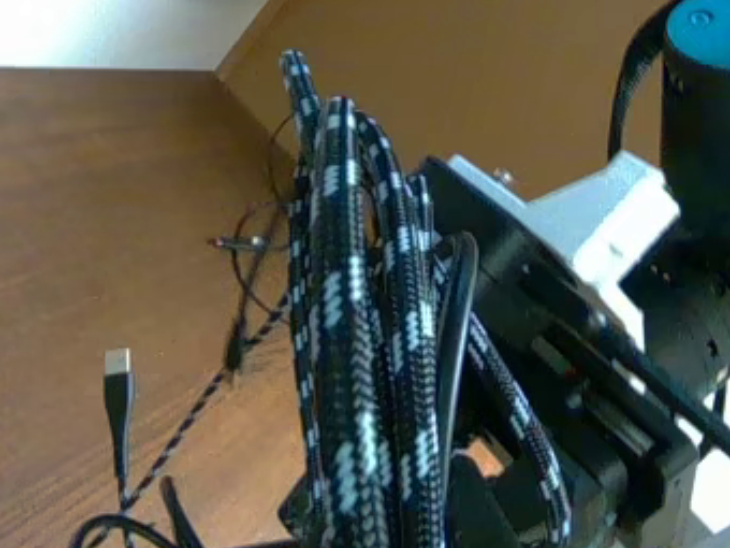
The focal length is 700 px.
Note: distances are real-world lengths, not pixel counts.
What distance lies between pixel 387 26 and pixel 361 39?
45 millimetres

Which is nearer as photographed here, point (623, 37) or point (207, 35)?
point (623, 37)

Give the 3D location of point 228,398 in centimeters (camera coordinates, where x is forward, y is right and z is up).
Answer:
(65.9, -12.3, -11.4)

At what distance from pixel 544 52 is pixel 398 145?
0.842 ft

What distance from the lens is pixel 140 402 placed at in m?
0.586

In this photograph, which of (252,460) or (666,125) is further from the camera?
(252,460)

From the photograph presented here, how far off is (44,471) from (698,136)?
18.30 inches

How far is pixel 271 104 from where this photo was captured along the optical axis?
112.1 centimetres

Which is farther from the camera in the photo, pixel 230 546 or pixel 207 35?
pixel 207 35

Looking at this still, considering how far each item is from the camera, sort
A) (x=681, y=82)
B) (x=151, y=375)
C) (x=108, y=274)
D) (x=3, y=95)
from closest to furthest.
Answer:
(x=681, y=82)
(x=151, y=375)
(x=108, y=274)
(x=3, y=95)

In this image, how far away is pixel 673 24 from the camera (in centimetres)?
19.6

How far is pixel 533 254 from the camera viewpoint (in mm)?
158

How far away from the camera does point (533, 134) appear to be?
0.986 metres

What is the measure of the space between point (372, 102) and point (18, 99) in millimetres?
497

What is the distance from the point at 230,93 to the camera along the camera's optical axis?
112.0 cm

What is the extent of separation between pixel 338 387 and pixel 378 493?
11 mm

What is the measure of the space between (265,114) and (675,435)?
102.2 centimetres

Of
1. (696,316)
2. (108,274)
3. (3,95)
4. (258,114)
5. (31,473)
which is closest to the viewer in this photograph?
(696,316)

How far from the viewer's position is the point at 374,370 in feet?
0.239

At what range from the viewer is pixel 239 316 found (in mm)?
750

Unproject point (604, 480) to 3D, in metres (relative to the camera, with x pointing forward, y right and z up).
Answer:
(0.177, 0.062, -0.053)

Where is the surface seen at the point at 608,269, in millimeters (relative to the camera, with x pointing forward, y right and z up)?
(157, 56, 1)

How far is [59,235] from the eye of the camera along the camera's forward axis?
65.1 centimetres
